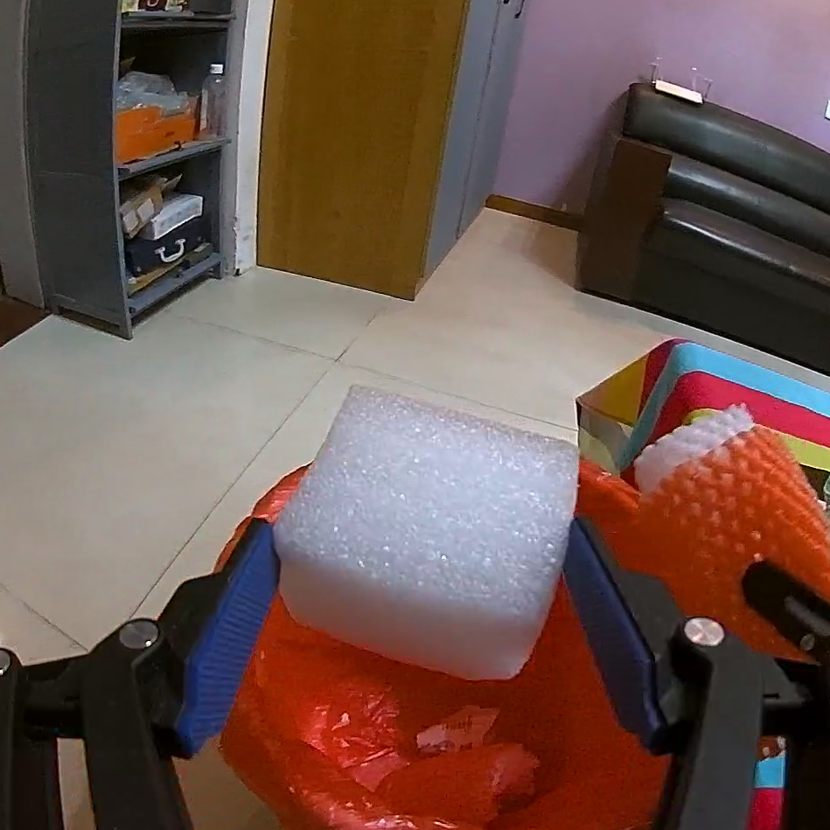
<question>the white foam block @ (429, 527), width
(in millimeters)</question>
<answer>61 mm</answer>
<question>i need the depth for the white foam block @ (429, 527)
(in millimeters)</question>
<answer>114 mm</answer>
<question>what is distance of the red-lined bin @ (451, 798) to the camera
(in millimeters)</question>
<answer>305 mm</answer>
